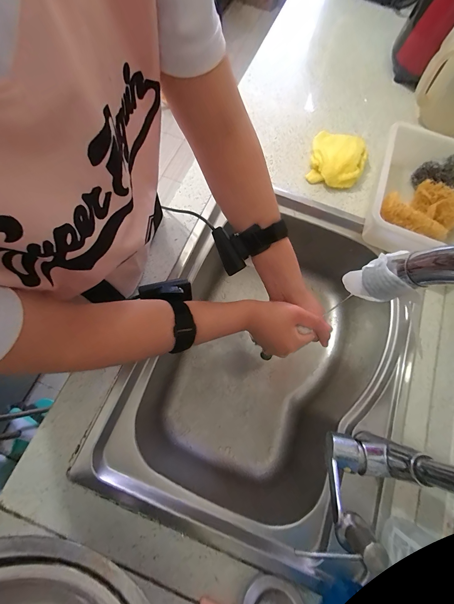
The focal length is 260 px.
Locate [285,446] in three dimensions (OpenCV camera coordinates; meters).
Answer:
(0.117, 0.292, 0.528)

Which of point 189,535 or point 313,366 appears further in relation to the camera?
point 313,366

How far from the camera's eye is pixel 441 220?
46.9 cm

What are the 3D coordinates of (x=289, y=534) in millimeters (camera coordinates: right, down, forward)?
(84, 314, 355)

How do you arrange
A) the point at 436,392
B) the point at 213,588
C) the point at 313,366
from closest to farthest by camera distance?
1. the point at 213,588
2. the point at 436,392
3. the point at 313,366

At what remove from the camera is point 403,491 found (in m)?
0.375

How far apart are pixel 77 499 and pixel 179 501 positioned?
0.134m

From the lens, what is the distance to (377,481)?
365 mm

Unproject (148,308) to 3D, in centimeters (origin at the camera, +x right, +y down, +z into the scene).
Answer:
(-9.1, 0.8, 30.6)

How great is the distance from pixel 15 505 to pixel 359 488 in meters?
0.462

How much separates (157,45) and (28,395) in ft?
3.686

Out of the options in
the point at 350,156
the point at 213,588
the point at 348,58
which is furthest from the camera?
the point at 348,58

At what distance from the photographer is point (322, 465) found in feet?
1.580

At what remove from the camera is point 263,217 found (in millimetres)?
329

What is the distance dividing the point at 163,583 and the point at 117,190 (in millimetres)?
456

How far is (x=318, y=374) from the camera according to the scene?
0.591m

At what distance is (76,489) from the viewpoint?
35.5 centimetres

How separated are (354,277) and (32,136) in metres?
0.248

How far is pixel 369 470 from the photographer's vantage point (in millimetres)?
317

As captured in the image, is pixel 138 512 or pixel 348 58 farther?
pixel 348 58

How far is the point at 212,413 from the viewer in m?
0.556

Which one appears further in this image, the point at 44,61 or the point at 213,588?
the point at 213,588

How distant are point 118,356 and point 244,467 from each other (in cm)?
38.6
